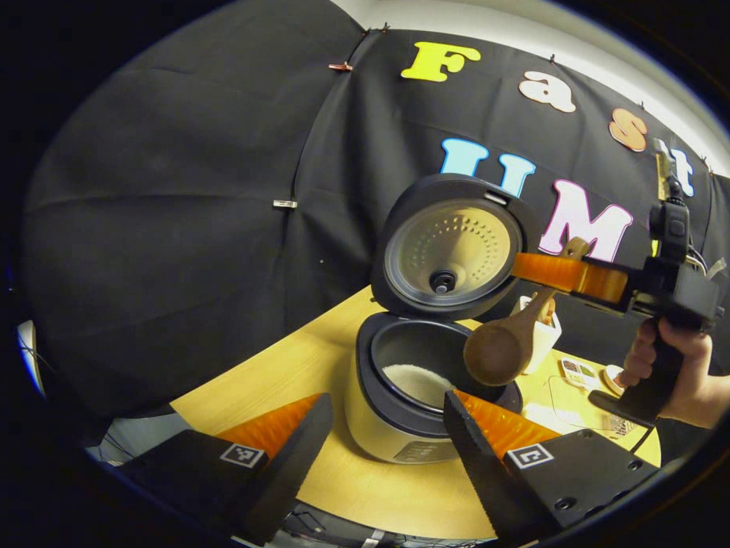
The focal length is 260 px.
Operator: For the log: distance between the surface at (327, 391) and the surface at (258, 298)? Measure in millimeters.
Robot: approximately 640 mm
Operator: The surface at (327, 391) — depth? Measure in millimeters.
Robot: approximately 380 mm
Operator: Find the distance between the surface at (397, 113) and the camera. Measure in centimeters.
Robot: approximately 77.5 cm
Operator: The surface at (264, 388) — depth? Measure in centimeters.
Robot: approximately 34.8 cm
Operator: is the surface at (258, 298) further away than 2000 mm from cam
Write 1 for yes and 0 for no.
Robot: 0
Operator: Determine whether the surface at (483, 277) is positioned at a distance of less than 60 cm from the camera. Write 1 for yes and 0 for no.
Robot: 1
